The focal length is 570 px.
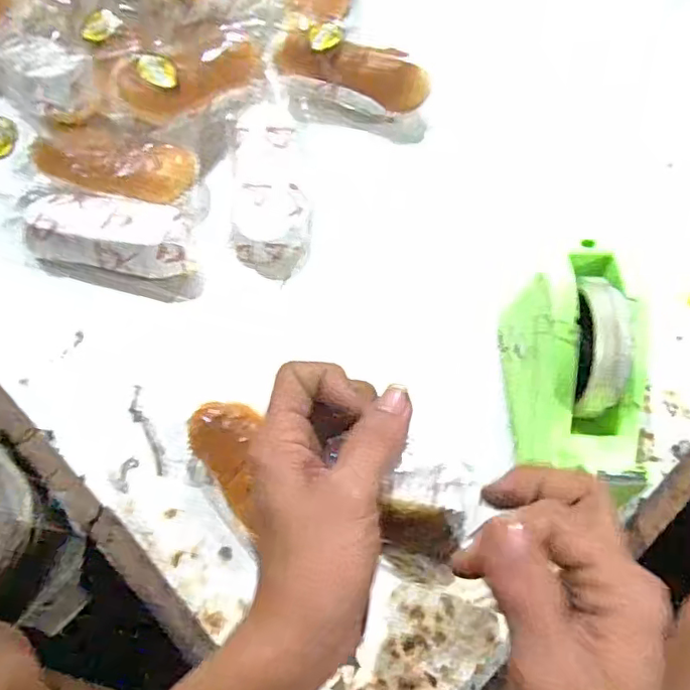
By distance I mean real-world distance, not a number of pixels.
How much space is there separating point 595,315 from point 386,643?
0.265m

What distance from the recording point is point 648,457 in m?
0.453

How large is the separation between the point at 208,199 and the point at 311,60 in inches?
6.11

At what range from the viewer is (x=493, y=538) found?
19.5 centimetres

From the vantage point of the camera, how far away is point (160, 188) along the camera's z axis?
0.509m

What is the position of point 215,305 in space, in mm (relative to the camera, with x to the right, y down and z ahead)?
(-112, -33, 499)

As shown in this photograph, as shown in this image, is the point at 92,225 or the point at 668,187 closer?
the point at 92,225

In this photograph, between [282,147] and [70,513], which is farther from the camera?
[282,147]

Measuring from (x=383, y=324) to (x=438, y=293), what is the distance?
0.058 m

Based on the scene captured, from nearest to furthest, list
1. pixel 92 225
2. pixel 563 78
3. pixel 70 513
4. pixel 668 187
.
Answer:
1. pixel 70 513
2. pixel 92 225
3. pixel 668 187
4. pixel 563 78

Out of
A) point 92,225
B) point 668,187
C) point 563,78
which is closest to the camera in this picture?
point 92,225

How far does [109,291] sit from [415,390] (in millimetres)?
280

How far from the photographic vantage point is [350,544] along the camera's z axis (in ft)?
0.702

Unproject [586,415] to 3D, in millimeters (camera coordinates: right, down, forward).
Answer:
(157, 47, 374)

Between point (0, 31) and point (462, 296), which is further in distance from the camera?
point (0, 31)

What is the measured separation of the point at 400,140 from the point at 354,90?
0.202 feet

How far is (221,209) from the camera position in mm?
529

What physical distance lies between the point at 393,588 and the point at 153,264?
1.044 ft

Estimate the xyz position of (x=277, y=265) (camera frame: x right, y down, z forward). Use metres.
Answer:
(-0.060, -0.069, 0.513)

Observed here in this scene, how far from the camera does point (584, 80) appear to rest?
610 mm

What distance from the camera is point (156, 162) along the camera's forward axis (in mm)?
507

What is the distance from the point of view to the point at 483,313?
0.508m

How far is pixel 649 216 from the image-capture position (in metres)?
0.542
